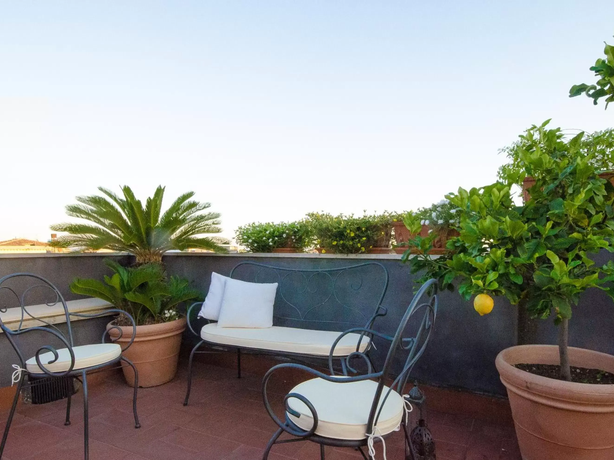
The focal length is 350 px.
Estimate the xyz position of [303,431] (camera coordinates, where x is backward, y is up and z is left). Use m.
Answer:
(-1.25, -0.72, 0.01)

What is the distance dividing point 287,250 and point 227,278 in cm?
70

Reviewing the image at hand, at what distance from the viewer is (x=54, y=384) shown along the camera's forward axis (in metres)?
2.95

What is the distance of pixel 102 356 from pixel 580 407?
2522 millimetres

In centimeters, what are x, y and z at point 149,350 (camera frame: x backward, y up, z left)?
(-307, -103, 134)

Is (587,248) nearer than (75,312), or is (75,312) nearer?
(587,248)

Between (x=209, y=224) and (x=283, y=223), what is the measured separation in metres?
1.00

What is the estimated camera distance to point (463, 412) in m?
2.49

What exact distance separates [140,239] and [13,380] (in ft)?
5.63

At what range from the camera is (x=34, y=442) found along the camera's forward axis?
2235 millimetres

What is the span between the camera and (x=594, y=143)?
2.23 meters

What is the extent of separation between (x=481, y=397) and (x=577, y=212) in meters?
1.54

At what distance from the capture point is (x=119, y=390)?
309 cm

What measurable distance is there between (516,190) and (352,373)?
155 cm

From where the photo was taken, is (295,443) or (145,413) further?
(145,413)

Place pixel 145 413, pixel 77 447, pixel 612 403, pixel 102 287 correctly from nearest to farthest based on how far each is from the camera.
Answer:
pixel 612 403 → pixel 77 447 → pixel 145 413 → pixel 102 287

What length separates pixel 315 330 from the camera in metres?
3.07

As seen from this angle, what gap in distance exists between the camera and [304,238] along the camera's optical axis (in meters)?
3.67

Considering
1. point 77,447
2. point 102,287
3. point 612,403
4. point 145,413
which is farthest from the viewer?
point 102,287

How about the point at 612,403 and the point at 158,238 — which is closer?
the point at 612,403

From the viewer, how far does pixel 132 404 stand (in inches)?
106

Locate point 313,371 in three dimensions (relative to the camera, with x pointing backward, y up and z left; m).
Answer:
(-1.26, -0.51, -0.03)

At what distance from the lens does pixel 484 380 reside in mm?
2444
